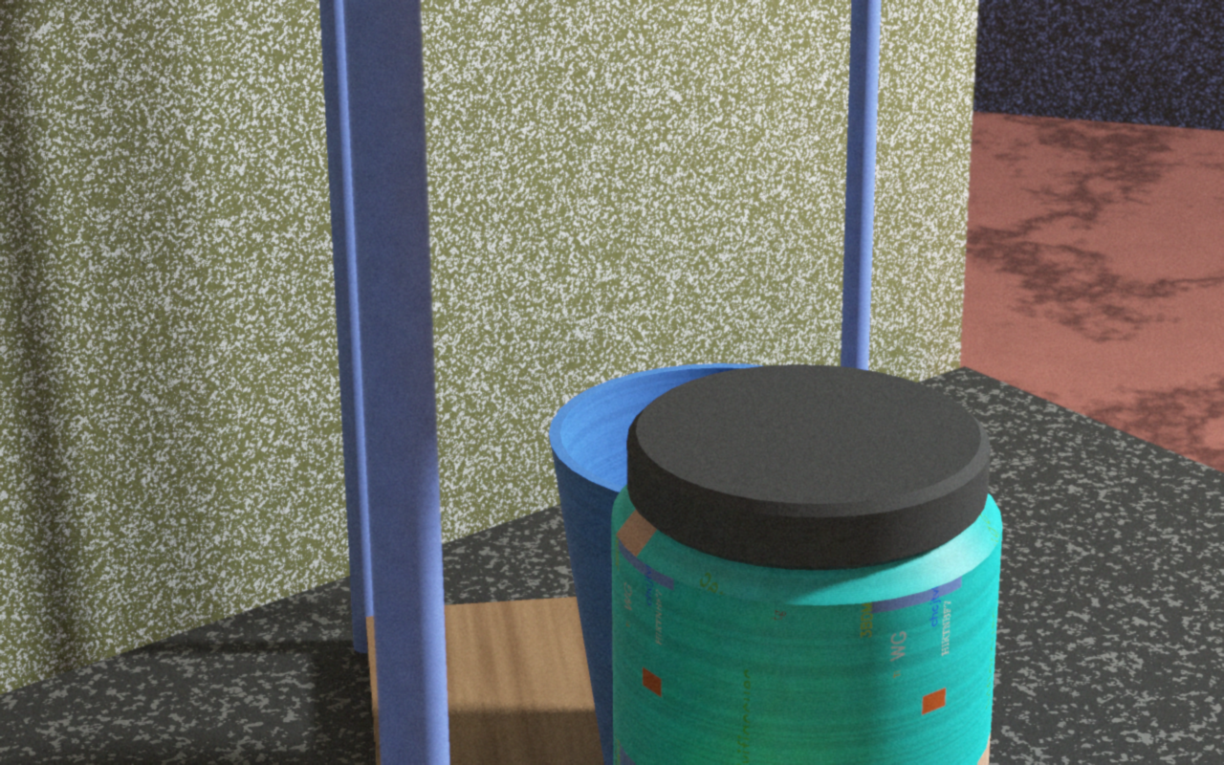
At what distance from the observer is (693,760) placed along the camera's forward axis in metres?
0.532

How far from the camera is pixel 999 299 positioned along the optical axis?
9.254 ft

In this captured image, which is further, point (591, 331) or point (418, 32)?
point (591, 331)

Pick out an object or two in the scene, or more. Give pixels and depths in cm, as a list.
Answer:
- jar (804, 574): 51.1 cm

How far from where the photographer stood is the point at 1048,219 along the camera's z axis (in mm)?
3070

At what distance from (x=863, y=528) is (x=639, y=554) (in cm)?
5.0

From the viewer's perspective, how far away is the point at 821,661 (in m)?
0.514

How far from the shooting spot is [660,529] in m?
0.525

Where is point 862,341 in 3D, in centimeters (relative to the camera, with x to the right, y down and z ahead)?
(7.5, -1.2, 76.1)

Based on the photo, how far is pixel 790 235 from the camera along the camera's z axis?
0.928 m

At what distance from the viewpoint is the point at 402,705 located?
0.996 feet

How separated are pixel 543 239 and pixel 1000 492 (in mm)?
183

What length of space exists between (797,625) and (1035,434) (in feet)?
1.429

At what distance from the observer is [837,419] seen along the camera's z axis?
545mm

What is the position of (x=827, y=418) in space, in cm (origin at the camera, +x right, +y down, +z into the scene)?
(4.6, 0.8, 54.5)

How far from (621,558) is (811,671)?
0.050m

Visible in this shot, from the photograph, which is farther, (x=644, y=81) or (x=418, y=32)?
(x=644, y=81)

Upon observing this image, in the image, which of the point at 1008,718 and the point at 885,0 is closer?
the point at 1008,718
